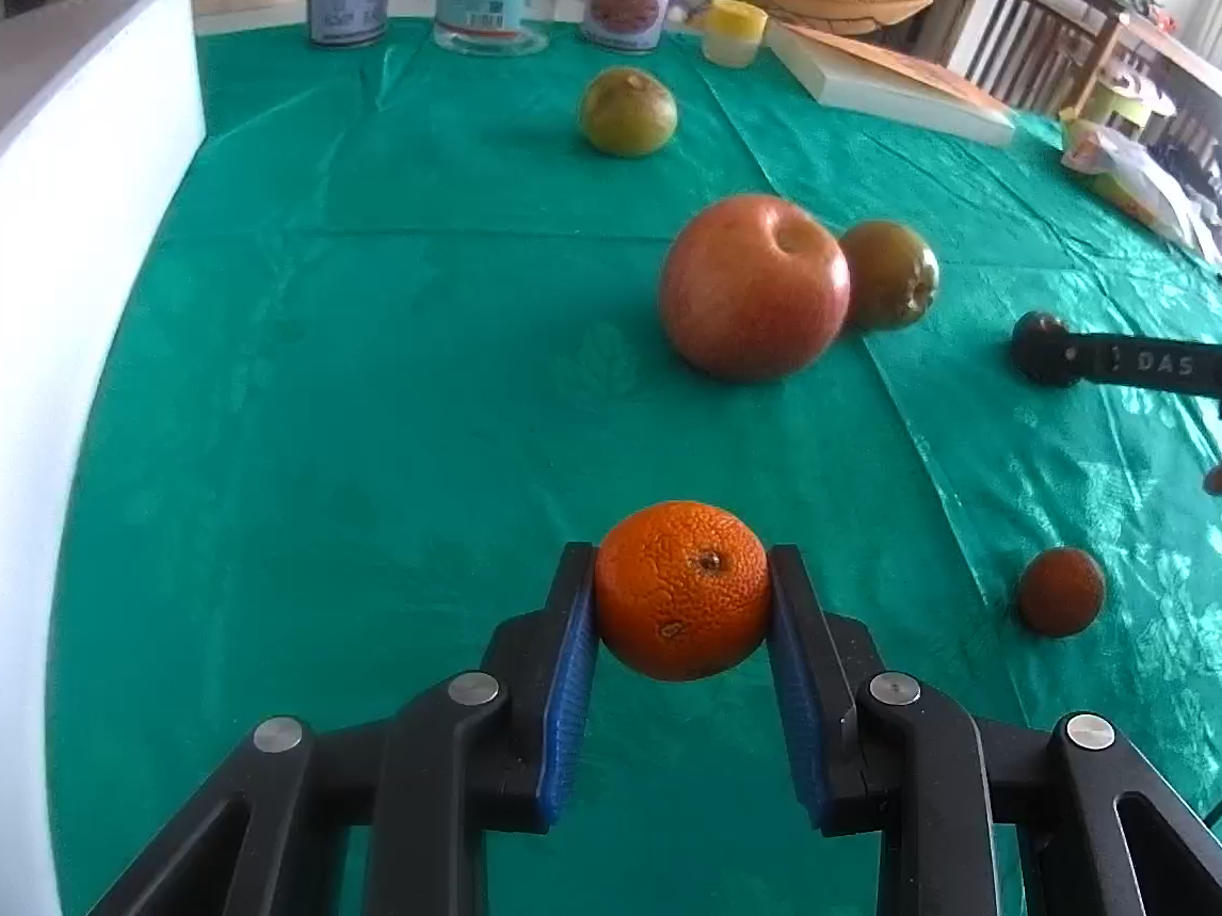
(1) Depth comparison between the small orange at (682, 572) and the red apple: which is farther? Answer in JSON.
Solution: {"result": "red apple"}
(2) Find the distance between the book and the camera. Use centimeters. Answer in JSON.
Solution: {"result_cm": 46.2}
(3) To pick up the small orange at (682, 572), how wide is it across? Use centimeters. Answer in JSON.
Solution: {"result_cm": 2.8}
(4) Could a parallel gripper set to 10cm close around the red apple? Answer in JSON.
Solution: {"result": true}
